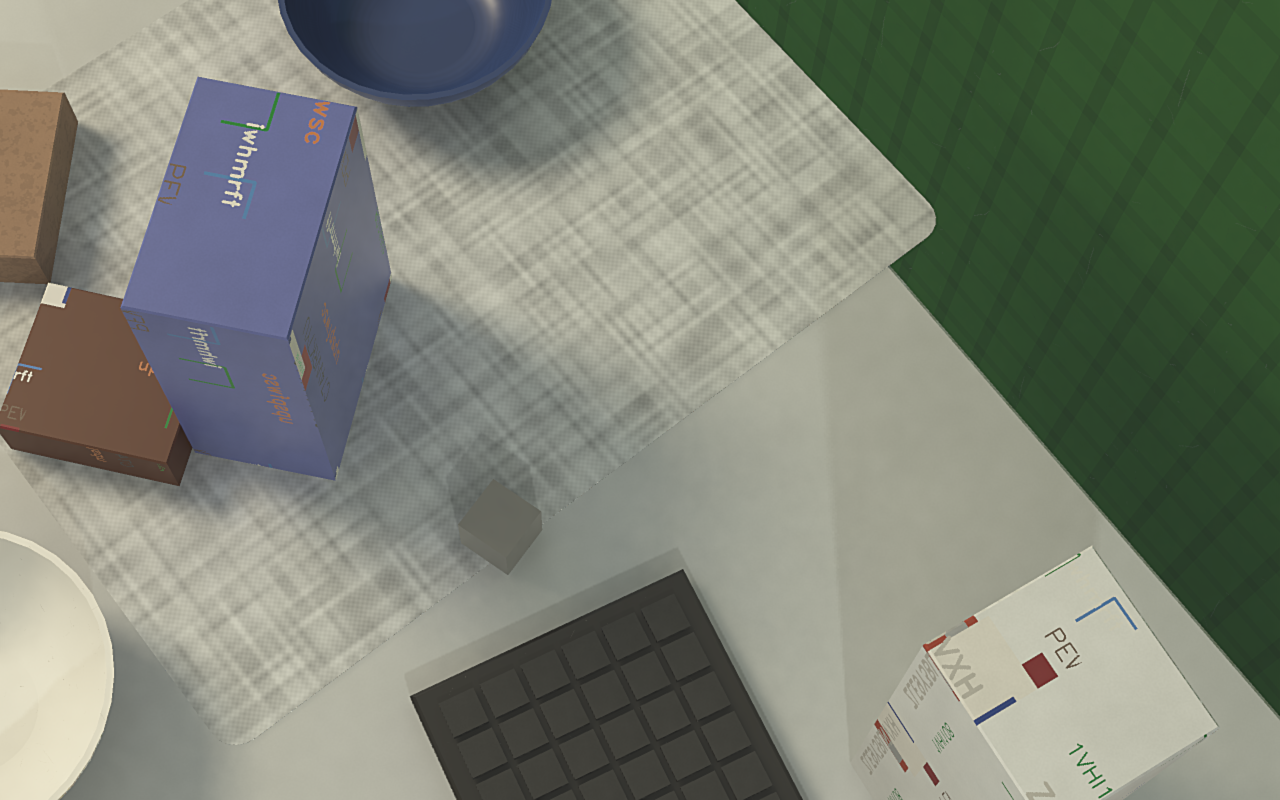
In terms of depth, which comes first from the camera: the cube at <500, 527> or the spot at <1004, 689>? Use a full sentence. In the comparison between the cube at <500, 527> and the spot at <1004, 689>, the closer to the camera is the spot at <1004, 689>.
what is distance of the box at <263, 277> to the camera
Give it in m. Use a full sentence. The distance from the camera to the box at <263, 277> is 0.743 m.
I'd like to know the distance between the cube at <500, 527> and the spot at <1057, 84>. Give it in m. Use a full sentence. The distance from the cube at <500, 527> to the spot at <1057, 84> is 0.625 m.
